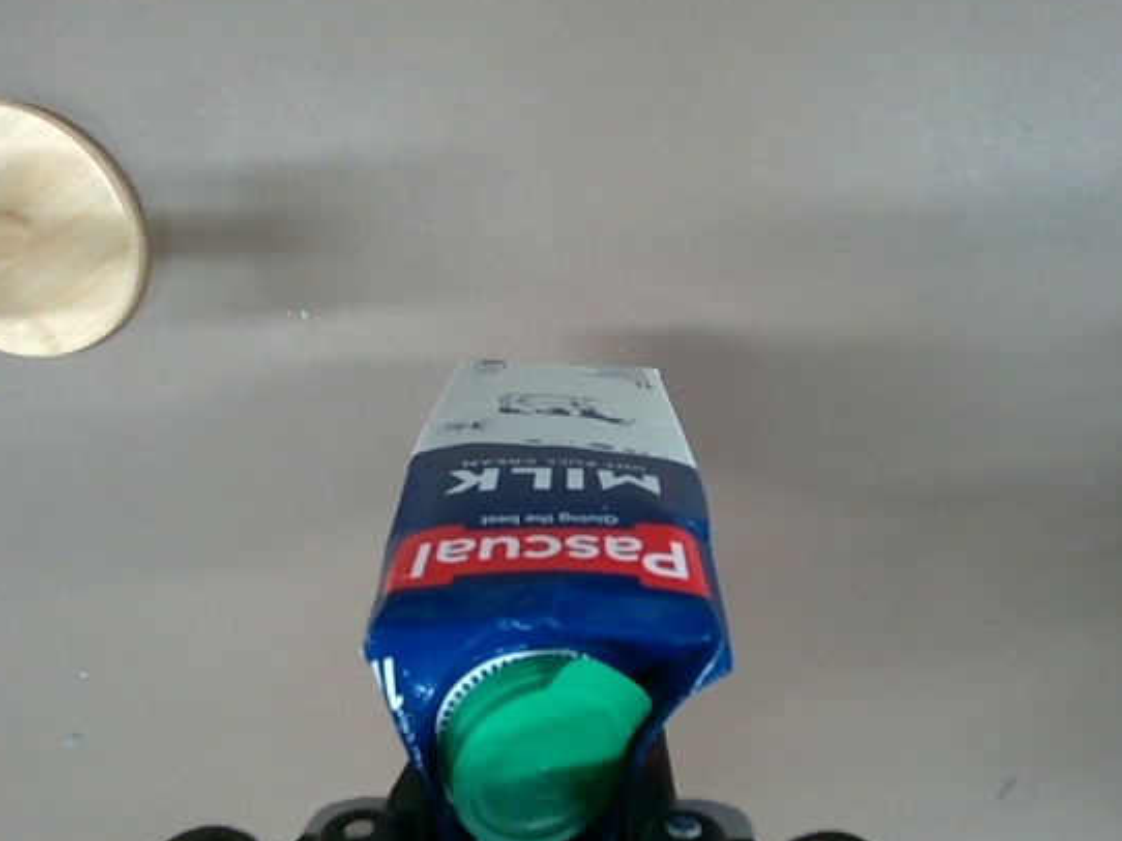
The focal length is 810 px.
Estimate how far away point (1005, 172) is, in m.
0.418
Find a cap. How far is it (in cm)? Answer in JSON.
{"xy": [533, 744], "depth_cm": 11.7}
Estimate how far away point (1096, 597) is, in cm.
50.0
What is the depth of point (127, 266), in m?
0.414
